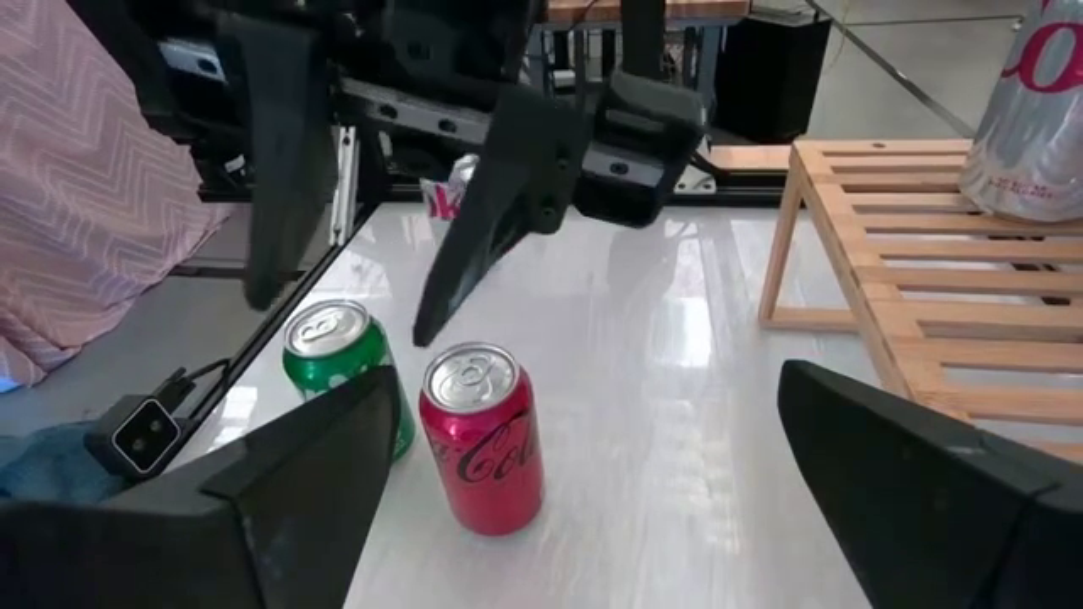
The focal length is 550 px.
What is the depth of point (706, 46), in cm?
195.7
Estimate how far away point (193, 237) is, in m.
2.603
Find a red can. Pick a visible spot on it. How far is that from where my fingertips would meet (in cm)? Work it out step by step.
Where the fingertips would meet: pixel (594, 397), depth ≈ 10.9 cm
Red can: pixel (486, 435), depth ≈ 29.4 cm
Forward = object depth - fingertip depth = 29.4 - 10.9 = 18.5 cm
Right of the fingertips ≈ -4.0 cm
Down from the fingertips ≈ 5.2 cm
Total distance = √(forward² + right² + down²) = √(18.5² + (-4.0)² + 5.2²) = 19.6 cm
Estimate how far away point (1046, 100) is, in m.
0.266
